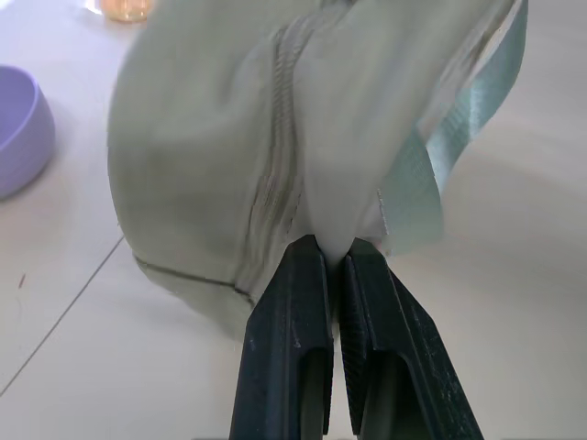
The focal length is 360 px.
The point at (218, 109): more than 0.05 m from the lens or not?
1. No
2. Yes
2. Yes
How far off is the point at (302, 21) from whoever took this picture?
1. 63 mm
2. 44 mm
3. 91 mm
3. 91 mm
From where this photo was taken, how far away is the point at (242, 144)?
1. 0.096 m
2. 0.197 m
1. 0.096 m
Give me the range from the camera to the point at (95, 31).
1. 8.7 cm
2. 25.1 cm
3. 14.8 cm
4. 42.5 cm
4. 42.5 cm
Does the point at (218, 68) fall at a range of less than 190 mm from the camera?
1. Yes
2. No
1. Yes
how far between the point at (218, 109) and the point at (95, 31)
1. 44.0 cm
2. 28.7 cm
1. 44.0 cm
